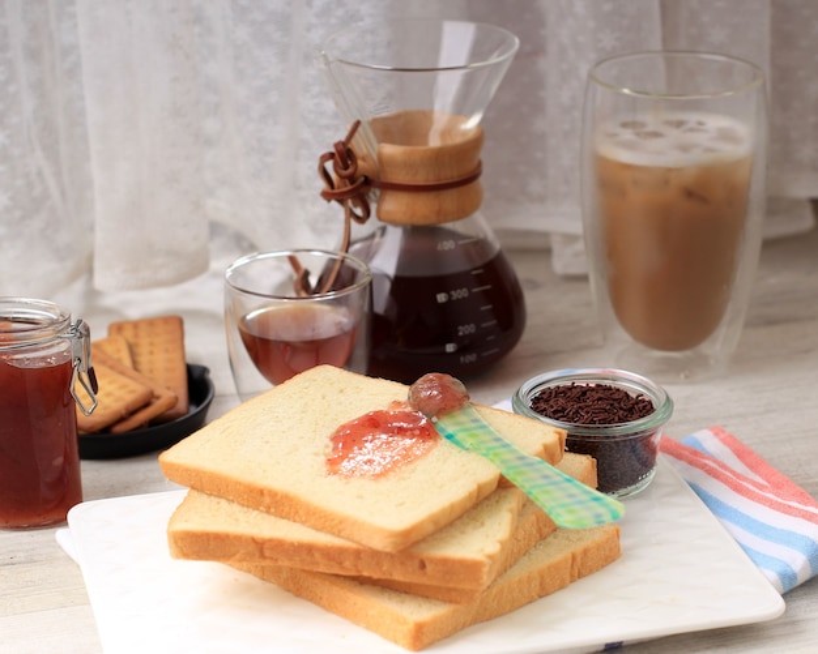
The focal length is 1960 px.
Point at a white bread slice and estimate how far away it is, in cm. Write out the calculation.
Position in the image: (336, 555)
Endpoints: (171, 543), (595, 484)
Apparent size = √((595 − 171)² + (543 − 484)²) = 428 px
Real size ≈ 15.9 cm
Distance from the camera = focal length × real size / apparent size = 1960 × 15.9 / 428 = 72.8 cm
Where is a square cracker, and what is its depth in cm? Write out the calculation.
Position in the image: (158, 355)
Endpoints: (140, 319), (186, 413)
Apparent size = √((186 − 140)² + (413 − 319)²) = 105 px
Real size ≈ 5.0 cm
Distance from the camera = focal length × real size / apparent size = 1960 × 5.0 / 105 = 93.3 cm
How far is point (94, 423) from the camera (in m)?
0.858
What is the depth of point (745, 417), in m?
0.910
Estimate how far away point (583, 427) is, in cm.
80.5
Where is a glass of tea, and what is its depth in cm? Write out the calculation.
Position in the image: (673, 206)
Endpoints: (670, 379), (676, 52)
Apparent size = √((676 − 670)² + (379 − 52)²) = 327 px
Real size ≈ 15.4 cm
Distance from the camera = focal length × real size / apparent size = 1960 × 15.4 / 327 = 92.3 cm
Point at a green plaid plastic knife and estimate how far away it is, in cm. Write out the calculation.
Position in the image: (528, 471)
Endpoints: (410, 393), (612, 521)
Apparent size = √((612 − 410)² + (521 − 393)²) = 239 px
Real size ≈ 9.0 cm
Distance from the camera = focal length × real size / apparent size = 1960 × 9.0 / 239 = 73.8 cm
